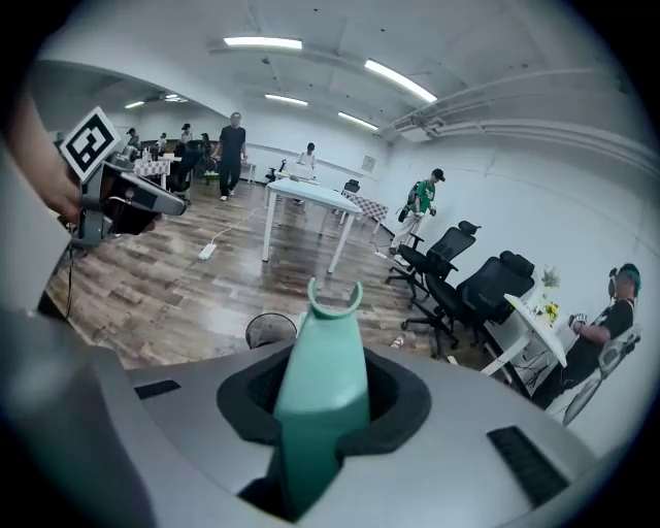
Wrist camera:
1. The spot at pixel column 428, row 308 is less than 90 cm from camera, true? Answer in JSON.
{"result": false}
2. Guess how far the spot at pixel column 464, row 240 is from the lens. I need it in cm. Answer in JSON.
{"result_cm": 146.4}
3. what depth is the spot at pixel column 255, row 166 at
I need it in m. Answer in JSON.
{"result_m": 4.910}
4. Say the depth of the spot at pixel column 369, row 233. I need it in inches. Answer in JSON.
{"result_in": 141.9}
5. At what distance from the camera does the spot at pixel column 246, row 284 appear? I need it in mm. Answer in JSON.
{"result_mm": 1179}
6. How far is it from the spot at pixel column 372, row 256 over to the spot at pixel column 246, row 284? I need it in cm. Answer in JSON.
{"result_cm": 192.7}
